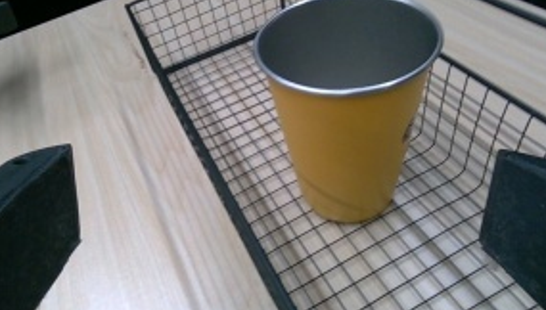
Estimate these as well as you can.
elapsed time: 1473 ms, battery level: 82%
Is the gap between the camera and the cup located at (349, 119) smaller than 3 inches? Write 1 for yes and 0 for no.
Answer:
0
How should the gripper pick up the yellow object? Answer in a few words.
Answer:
Grip its sides gently, keeping it upright.
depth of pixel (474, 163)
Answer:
11.1 inches
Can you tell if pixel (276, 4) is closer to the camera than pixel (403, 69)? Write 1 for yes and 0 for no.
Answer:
0
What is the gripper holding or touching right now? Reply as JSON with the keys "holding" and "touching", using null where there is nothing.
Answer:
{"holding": null, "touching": null}
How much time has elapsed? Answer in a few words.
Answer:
1473 ms
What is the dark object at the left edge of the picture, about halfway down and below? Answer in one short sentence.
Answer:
It is one of the gripper's own fingers.
